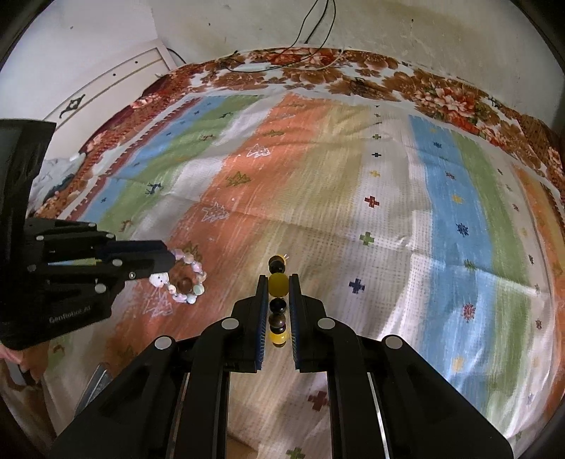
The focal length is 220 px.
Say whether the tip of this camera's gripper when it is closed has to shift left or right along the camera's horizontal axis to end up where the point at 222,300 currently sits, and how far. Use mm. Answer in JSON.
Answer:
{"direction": "left", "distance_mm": 61}

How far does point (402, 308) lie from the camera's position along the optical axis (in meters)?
0.180

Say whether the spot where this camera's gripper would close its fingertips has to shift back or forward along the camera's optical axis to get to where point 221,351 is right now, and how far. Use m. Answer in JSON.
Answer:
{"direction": "back", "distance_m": 0.067}

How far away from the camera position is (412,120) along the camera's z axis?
0.395m

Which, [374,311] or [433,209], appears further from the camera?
[433,209]

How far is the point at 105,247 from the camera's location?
0.116 metres

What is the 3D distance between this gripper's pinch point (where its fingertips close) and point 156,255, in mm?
93

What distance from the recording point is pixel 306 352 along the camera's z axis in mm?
68

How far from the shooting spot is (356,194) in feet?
0.884

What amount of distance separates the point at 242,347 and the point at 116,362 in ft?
0.735

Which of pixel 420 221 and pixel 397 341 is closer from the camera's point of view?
pixel 397 341

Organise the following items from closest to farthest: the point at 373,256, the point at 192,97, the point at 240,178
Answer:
1. the point at 373,256
2. the point at 240,178
3. the point at 192,97

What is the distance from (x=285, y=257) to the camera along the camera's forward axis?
0.231 metres

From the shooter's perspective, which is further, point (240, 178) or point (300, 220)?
point (240, 178)

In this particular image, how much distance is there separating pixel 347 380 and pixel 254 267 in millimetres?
183

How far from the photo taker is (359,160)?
313 mm

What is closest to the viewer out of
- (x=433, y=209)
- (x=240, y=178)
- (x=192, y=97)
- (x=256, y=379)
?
(x=256, y=379)

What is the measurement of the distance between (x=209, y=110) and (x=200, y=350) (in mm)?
587

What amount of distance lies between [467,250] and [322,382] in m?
0.234

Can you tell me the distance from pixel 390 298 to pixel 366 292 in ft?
0.085

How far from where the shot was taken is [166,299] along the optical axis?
208 mm

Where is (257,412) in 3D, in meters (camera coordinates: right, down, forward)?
(-0.021, 0.158, 0.140)

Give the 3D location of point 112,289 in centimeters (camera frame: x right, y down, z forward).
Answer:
(-9.4, 3.2, 9.0)

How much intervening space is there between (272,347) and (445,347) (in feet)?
0.577

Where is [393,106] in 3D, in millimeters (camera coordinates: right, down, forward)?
(287, -318, 434)

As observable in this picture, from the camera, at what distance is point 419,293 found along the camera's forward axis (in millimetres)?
185

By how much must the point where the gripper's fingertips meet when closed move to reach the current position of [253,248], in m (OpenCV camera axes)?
(-0.032, -0.017, 0.112)
